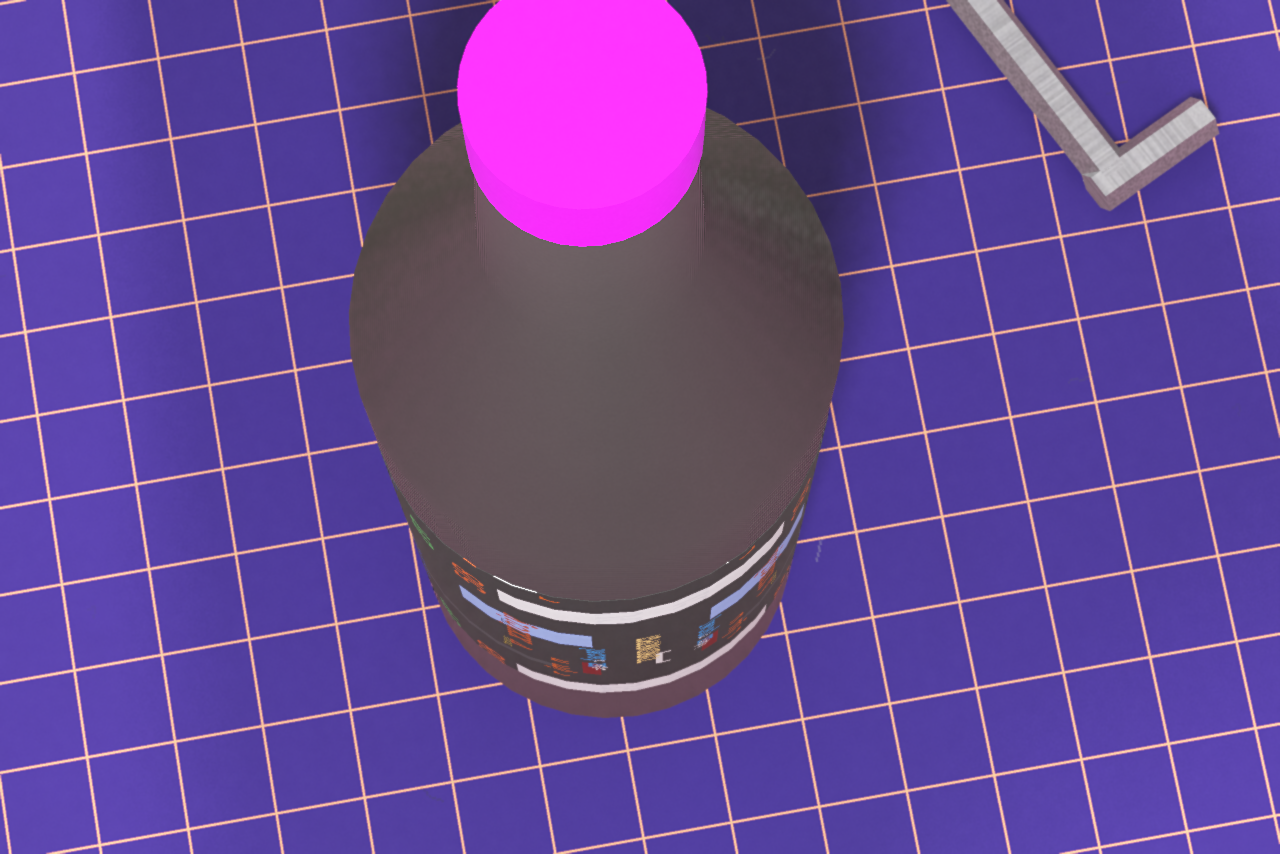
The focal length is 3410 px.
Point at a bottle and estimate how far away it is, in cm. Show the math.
Pixel: (598, 360)
Endpoints: (351, 292), (829, 408)
Size in the image = sqrt((829 - 351)**2 + (408 - 292)**2) = 492 px
Real size ~ 7.5 cm
Depth = focal length * real size / size in the image = 3410 * 7.5 / 492 = 52.0 cm
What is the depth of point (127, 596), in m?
0.702
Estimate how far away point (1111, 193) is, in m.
0.711
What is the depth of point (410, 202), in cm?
51.0
